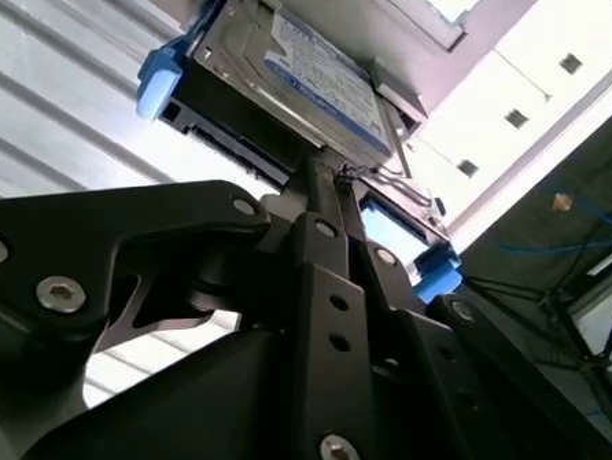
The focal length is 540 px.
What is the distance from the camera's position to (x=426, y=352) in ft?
0.301

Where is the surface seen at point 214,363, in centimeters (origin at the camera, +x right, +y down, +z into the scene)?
(-1.3, 1.9, 7.8)

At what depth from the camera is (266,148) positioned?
165 millimetres

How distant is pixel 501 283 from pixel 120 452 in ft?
4.550

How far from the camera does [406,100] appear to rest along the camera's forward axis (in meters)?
0.273

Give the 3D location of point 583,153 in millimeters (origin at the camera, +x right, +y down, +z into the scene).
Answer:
(606, -168, 1210)

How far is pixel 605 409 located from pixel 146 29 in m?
1.083

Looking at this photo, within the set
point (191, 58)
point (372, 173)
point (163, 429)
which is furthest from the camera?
point (372, 173)

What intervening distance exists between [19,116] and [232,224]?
0.270 metres

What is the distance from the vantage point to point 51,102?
0.311m

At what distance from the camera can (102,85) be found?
30.7cm

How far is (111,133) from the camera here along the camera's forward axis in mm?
322

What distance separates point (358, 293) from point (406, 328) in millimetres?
11

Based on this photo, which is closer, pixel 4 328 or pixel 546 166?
pixel 4 328

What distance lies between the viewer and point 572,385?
1538mm

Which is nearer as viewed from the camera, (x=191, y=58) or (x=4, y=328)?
(x=4, y=328)

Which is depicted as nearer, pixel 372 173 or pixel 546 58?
pixel 372 173

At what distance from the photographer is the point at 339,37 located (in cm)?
28.8

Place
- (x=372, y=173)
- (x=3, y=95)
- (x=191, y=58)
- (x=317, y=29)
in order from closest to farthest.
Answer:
(x=191, y=58)
(x=372, y=173)
(x=317, y=29)
(x=3, y=95)

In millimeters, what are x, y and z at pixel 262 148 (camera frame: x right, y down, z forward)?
(-13, -25, 165)

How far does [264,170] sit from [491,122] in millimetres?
202

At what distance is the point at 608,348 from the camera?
108.0 centimetres

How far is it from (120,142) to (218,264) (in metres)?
0.245
